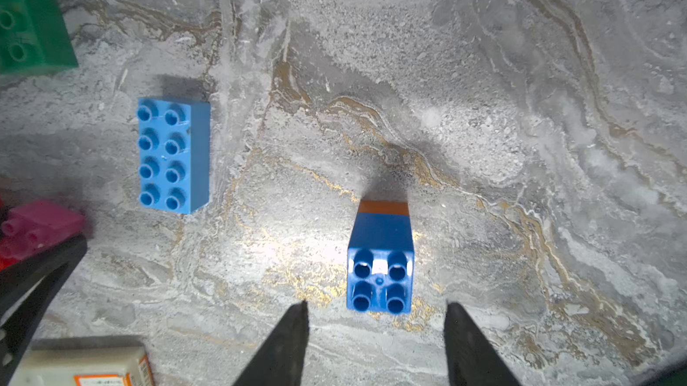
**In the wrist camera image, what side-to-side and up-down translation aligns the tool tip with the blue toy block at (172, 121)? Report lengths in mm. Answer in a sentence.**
The end effector points straight at the blue toy block at (172, 121) after shifting 120 mm to the left and 28 mm up.

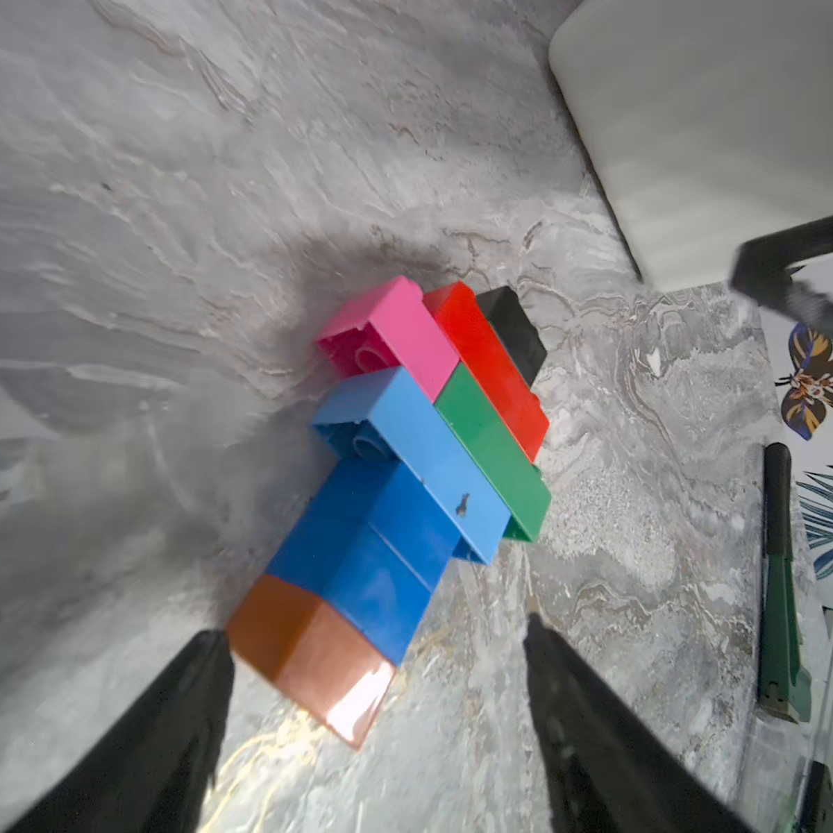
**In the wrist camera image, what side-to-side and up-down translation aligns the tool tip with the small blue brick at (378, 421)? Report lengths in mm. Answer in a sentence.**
The end effector points straight at the small blue brick at (378, 421) after shifting 1 mm to the left and 27 mm up.

